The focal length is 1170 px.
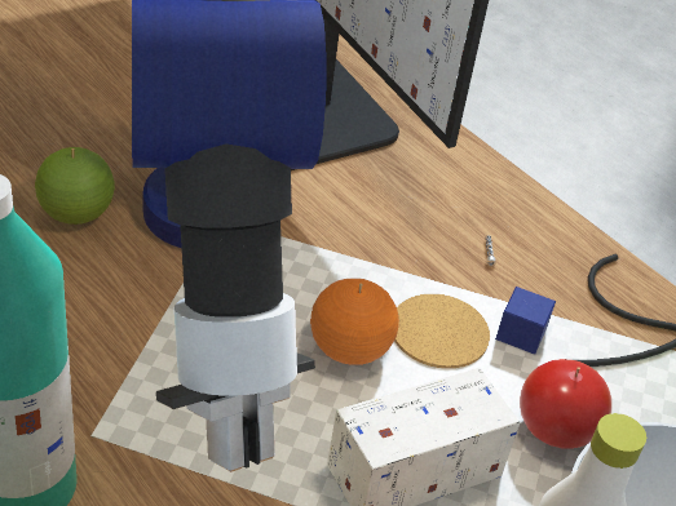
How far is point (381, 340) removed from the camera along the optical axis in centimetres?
103.3

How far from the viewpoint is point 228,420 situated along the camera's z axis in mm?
641

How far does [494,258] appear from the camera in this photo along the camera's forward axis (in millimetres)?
1187

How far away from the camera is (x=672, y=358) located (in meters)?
1.125

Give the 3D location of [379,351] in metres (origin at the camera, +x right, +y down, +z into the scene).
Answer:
(0.036, 0.087, 1.040)

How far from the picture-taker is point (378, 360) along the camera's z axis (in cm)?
107.9

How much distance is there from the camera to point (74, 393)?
101.0 centimetres

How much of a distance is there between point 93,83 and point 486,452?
667mm

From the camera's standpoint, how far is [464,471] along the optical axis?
963 millimetres

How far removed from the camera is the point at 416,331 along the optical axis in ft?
3.631

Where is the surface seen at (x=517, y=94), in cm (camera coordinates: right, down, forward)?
(40.2, -35.5, 268.1)
